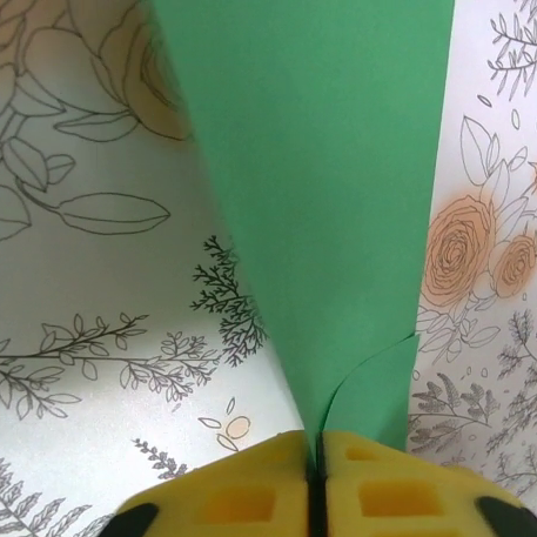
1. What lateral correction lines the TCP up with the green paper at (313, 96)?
left by 0.1 cm
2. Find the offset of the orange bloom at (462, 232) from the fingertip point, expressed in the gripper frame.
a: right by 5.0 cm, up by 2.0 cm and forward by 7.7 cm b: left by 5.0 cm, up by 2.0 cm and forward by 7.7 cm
a
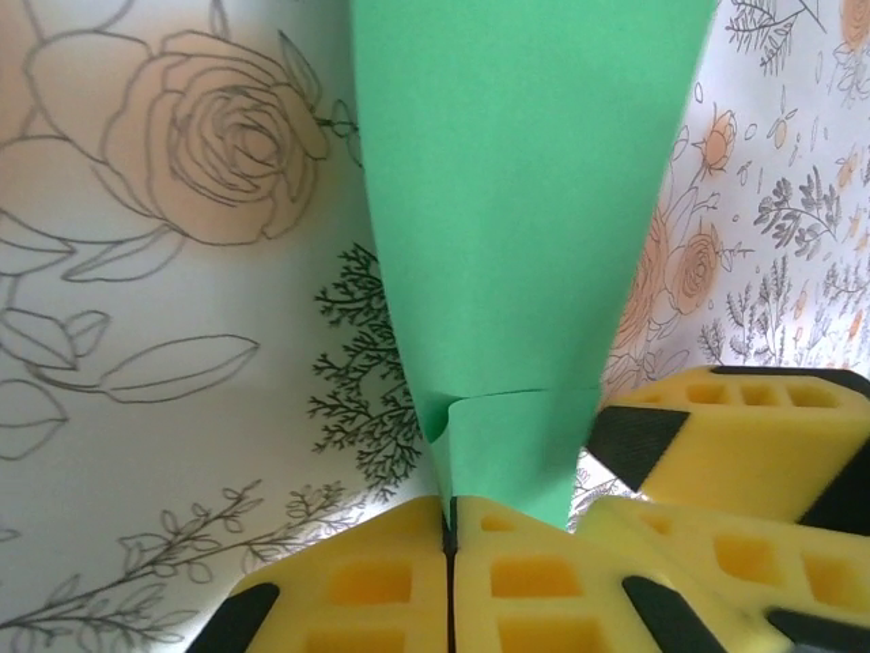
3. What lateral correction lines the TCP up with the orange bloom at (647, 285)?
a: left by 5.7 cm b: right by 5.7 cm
b
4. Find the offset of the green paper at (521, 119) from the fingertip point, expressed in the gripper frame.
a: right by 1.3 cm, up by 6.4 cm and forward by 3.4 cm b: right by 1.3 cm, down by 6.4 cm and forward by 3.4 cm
a
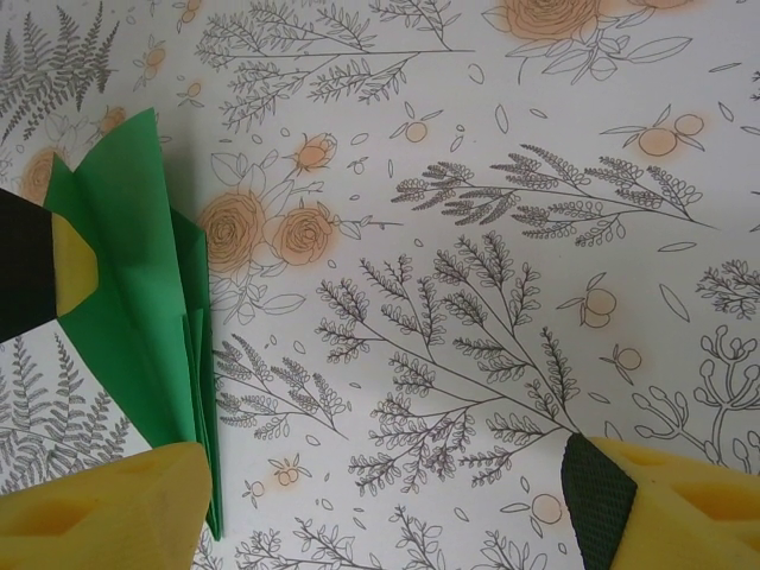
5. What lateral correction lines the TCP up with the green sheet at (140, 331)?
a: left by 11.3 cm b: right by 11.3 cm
a
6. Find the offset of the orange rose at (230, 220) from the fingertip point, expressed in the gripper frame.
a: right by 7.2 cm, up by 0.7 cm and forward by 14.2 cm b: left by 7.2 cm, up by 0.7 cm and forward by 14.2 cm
b
